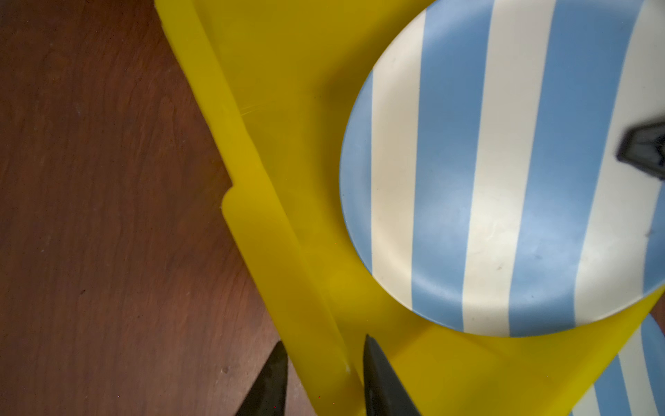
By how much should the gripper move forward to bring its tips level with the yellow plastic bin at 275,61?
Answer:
The approach-axis offset between the TCP and the yellow plastic bin at 275,61 is 10.7 centimeters.
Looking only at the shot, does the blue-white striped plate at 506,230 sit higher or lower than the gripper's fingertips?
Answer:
In the shot, the blue-white striped plate at 506,230 appears higher than the gripper's fingertips.
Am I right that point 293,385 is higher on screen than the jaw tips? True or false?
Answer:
False.
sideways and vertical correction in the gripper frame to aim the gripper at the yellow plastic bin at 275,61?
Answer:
In gripper coordinates, pointing the fingers straight at the yellow plastic bin at 275,61 calls for a shift of 3.0 centimeters left and 10.3 centimeters up.
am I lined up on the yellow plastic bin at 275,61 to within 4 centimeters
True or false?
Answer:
false
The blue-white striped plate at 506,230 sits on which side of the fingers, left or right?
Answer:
Compared with the jaws, the blue-white striped plate at 506,230 is off to the right.
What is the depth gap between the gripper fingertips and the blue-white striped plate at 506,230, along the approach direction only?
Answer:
The approach-axis offset between the TCP and the blue-white striped plate at 506,230 is 5.9 centimeters.
